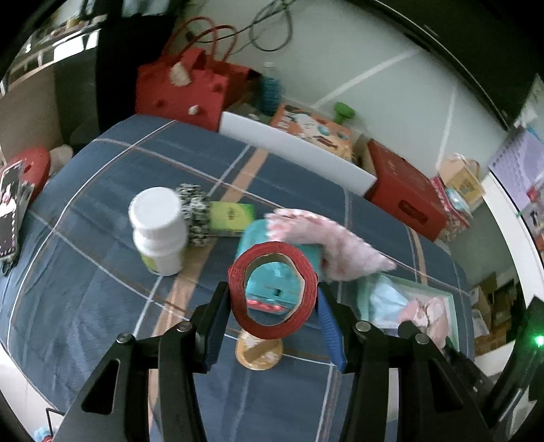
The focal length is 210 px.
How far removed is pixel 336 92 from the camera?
578mm

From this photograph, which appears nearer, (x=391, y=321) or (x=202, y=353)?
(x=202, y=353)

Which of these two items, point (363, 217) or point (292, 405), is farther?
point (363, 217)

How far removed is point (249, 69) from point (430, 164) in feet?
2.535

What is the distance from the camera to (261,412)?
16.9cm

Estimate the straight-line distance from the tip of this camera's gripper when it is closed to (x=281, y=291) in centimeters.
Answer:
5.3

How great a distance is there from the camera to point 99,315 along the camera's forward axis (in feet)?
0.556

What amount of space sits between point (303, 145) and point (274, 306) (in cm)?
37.8

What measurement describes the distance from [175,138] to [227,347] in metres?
0.393

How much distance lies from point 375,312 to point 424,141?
0.740 metres

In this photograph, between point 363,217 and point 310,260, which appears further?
point 363,217

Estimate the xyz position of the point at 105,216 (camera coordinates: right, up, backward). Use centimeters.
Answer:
(-24.0, 2.6, -23.3)

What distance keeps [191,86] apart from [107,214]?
377 mm

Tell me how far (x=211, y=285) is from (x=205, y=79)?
1.509ft

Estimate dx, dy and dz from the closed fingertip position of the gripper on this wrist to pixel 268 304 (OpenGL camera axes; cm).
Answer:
(-0.2, -3.6, -7.3)

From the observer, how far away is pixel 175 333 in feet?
0.229

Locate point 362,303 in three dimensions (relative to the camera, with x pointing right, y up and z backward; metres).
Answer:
(0.132, -0.099, -0.271)

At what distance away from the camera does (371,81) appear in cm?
50.9

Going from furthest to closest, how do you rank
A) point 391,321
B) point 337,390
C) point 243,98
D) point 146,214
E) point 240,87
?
point 243,98, point 240,87, point 391,321, point 337,390, point 146,214

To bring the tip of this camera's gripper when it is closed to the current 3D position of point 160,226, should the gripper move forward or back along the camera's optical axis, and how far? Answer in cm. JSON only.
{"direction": "forward", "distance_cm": 2.9}

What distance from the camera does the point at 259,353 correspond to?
199 mm

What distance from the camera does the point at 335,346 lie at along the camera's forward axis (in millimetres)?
74

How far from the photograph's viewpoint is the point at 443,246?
0.664 metres

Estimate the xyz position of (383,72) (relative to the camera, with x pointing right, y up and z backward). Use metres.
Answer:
(0.378, 0.540, -0.467)

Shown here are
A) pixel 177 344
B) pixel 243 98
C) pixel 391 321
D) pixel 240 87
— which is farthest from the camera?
pixel 243 98

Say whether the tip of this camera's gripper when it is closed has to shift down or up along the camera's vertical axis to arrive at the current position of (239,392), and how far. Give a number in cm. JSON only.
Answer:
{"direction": "down", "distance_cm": 13.8}

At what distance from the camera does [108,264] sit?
20.6 centimetres
